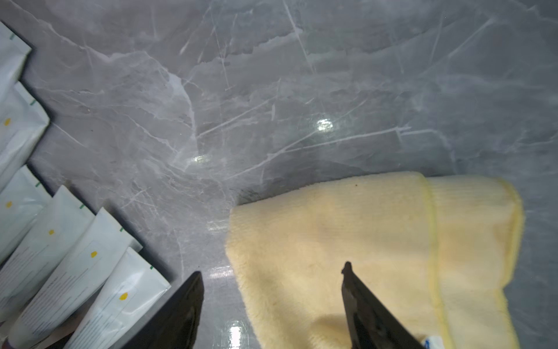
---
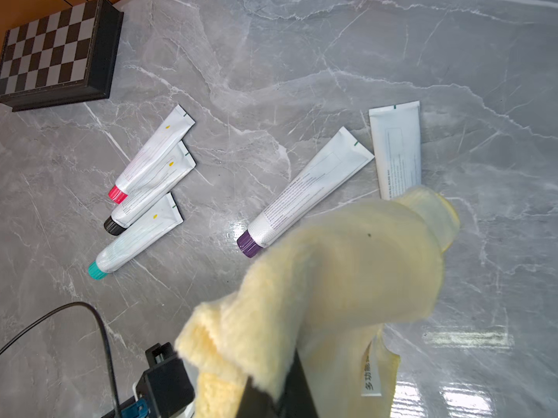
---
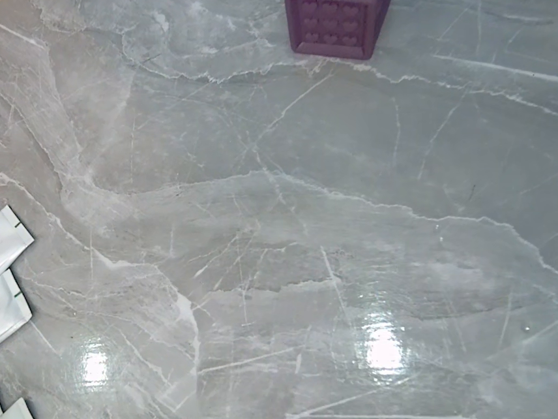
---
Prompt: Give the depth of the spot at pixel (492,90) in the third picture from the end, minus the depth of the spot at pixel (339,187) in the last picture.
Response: -19.4cm.

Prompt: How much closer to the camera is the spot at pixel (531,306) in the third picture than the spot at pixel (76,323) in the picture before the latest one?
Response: 14.2cm.

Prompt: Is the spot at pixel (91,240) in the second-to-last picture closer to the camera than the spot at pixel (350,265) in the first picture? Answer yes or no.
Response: No.

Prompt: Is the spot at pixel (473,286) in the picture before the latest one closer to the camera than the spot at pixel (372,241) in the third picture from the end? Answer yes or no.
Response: No.

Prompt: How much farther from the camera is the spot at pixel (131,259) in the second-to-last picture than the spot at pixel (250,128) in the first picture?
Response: 23.2cm.

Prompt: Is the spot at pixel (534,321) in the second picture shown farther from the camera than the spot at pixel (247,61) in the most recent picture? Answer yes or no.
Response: No.

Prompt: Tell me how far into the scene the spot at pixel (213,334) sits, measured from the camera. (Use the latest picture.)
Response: 29.2cm.

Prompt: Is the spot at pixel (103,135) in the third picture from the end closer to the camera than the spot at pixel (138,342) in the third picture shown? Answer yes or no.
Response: Yes.

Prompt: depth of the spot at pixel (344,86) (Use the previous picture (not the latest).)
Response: 30.4cm.

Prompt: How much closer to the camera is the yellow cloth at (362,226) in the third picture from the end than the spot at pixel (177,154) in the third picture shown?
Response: 21.8cm.

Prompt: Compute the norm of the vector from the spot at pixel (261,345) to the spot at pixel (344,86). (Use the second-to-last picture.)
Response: 29.8cm.

